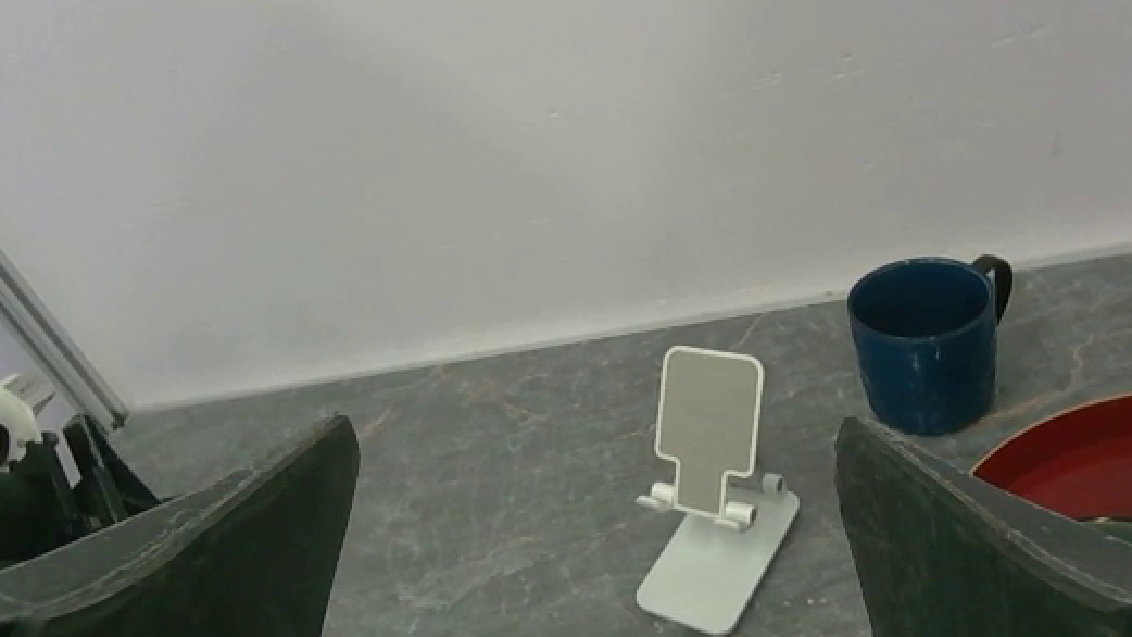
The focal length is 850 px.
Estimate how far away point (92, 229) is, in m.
0.81
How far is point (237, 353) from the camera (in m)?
0.88
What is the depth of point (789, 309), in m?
0.71
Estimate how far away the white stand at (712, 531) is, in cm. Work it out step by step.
Real size: about 15.9 cm
Edge pixels: (694, 628), (747, 354)
Apparent size = sqrt((747 - 694)^2 + (628 - 354)^2) = 279 px
Depth = focal length * real size / apparent size = 850 * 15.9 / 279 = 48.4 cm
